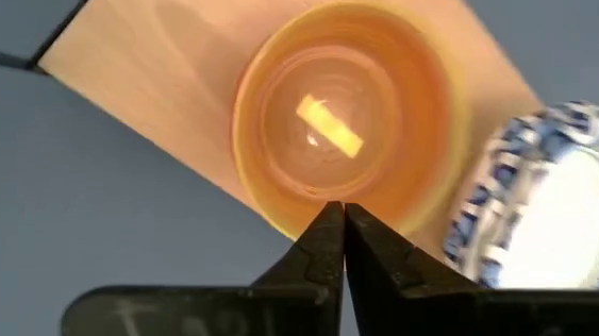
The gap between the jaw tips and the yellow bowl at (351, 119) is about 115 millimetres.
